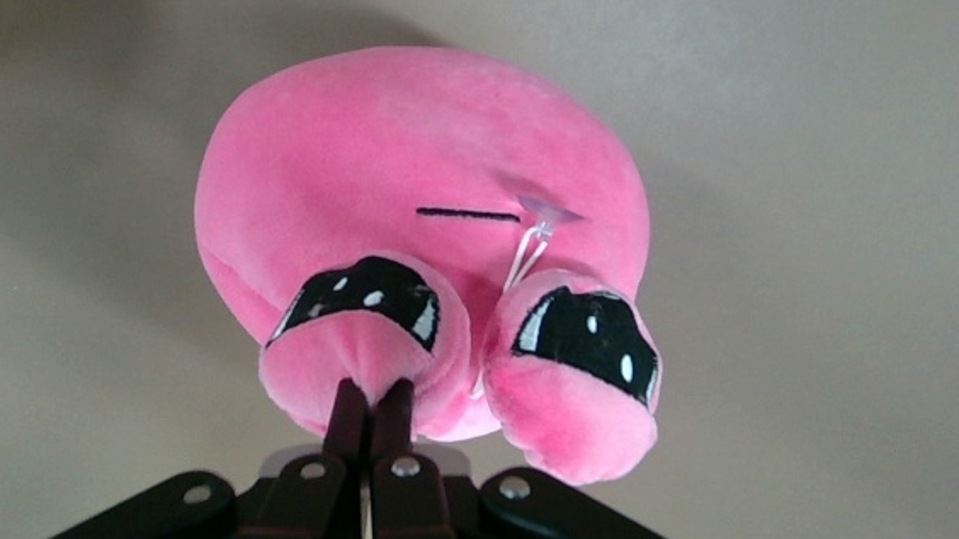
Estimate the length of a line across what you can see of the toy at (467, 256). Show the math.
Physical span ≈ 16.2 cm
Edges: (196, 203), (636, 290)
Apparent span = √((636 − 196)² + (290 − 203)²) = 449 px
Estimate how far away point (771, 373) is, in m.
0.489
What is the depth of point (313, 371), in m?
0.161
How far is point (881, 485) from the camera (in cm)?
50.7
